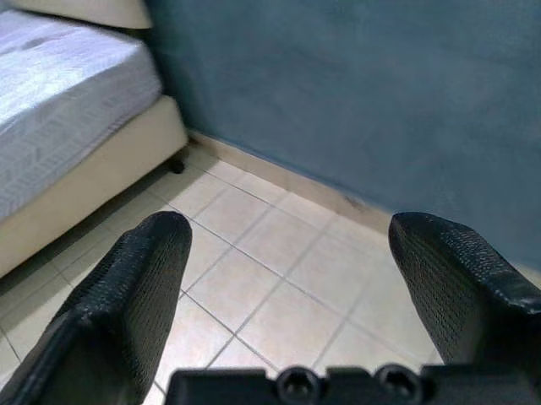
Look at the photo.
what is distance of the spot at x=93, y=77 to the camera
About 87.7 cm.
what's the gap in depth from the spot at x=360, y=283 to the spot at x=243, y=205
By about 23.3 cm.
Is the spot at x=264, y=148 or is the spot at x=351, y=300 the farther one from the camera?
The spot at x=264, y=148 is the farther one.
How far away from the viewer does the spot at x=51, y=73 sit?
That's 87.8 cm.
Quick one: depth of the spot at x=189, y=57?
About 99.3 cm from the camera.
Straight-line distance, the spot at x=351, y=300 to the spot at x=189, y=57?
That's roughly 80.0 cm.
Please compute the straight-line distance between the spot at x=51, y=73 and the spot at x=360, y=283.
Just about 94.8 cm.
